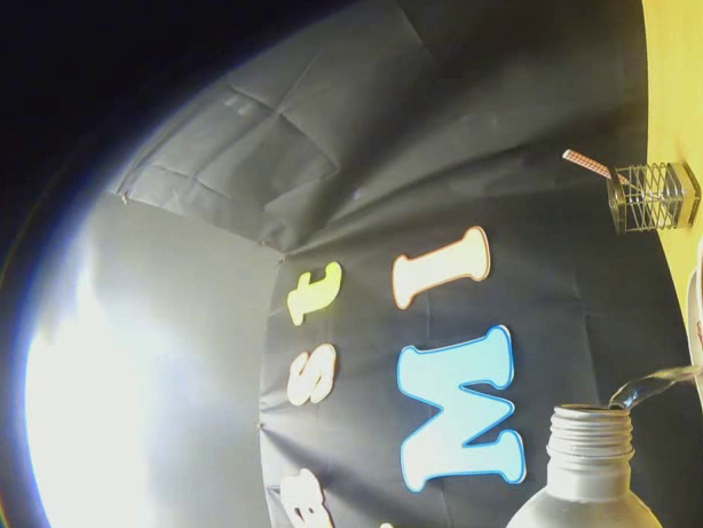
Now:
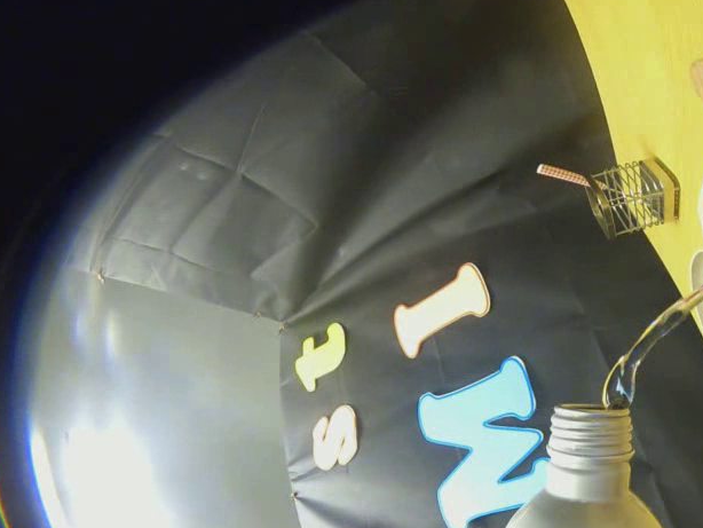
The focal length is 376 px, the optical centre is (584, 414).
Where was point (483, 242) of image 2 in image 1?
[497, 208]
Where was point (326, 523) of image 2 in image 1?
[286, 460]
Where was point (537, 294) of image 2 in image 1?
[537, 270]
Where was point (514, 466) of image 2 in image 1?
[481, 433]
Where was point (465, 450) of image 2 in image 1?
[436, 409]
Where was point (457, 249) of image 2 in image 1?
[469, 210]
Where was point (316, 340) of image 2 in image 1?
[313, 276]
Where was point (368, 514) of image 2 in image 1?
[329, 457]
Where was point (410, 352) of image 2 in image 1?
[401, 303]
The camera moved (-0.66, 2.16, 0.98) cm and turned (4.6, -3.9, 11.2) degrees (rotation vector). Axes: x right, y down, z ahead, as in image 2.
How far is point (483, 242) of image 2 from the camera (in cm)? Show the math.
Same point in image 1: (497, 208)
Lens distortion: too large to triangulate
Estimated depth ≈ 77.7 cm
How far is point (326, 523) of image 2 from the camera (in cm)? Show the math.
Same point in image 1: (286, 460)
Lens distortion: too large to triangulate
Estimated depth ≈ 80.8 cm
